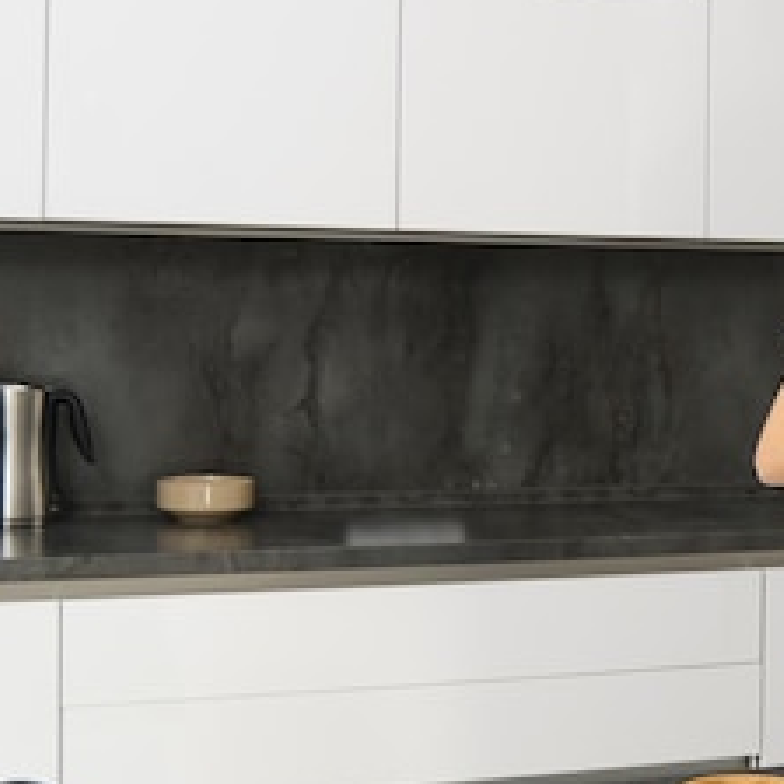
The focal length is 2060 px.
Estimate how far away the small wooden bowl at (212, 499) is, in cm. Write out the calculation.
Endpoints: (155, 499), (256, 499)
True size ≈ 17.2 cm
Apparent size = 256 - 155 = 101 px
Distance = focal length × true size / apparent size = 2060 × 17.2 / 101 = 350.8 cm
